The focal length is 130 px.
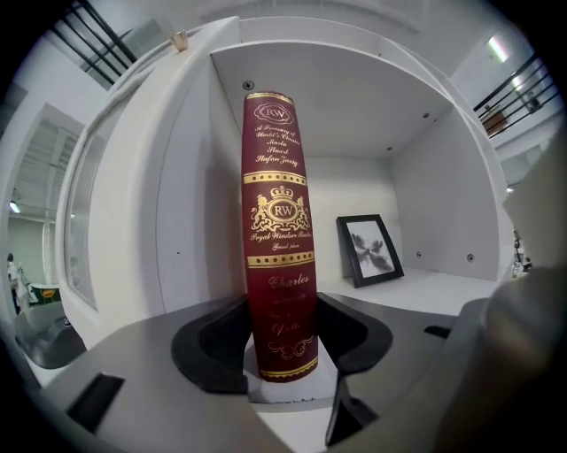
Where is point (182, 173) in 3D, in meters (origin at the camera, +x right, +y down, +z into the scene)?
(-0.068, -0.036, 0.073)

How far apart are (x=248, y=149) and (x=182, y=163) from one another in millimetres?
46

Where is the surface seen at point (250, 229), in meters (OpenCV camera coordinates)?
(-0.019, 0.001, 0.076)

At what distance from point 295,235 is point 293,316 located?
0.049 meters

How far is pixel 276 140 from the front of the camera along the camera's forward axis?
0.080 metres

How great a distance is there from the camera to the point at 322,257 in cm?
28.9

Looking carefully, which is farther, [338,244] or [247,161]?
[338,244]

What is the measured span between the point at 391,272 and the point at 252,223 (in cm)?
28.8

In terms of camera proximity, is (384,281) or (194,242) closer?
(194,242)

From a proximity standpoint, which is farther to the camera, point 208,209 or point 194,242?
point 208,209

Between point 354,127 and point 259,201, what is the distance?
10.65 inches

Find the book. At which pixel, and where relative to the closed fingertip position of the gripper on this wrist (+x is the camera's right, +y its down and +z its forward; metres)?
(279, 231), offset (-0.010, -0.051, -0.036)

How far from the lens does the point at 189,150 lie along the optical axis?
0.078 meters

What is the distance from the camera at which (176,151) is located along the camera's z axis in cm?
6.5

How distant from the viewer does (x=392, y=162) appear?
29.2 centimetres

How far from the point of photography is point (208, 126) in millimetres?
102

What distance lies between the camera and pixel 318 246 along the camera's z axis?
0.291m

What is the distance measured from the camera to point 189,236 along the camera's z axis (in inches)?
3.11
